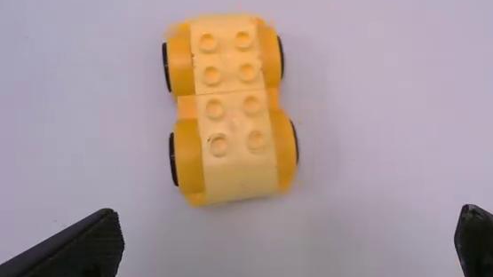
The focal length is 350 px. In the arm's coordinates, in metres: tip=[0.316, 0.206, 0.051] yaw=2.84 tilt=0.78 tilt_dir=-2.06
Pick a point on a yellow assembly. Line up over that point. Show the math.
Yellow assembly: pixel (234, 144)
Going straight down, the gripper lands at: (255, 219)
Gap right in the picture ≈ -0.014 m
Gap up in the picture ≈ 0.031 m
Picture right, in the arm's axes = (cos(yaw), sin(yaw)) = (cos(2.84), sin(2.84)) = (-0.955, 0.297)
Picture up, in the arm's axes = (-sin(yaw), cos(yaw)) = (-0.297, -0.955)
Move = gap right × picture right + gap up × picture up = -0.014 × (-0.955, 0.297) + 0.031 × (-0.297, -0.955) = (0.004, -0.034) m
Target = tip + move = (0.316, 0.206) + (0.004, -0.034) = (0.320, 0.172) m
Distance to move = √(0.004² + (-0.034)²) = 0.034 m
Lined up before moving (within 0.02 m)? 0.034 ≥ 0.02, so no
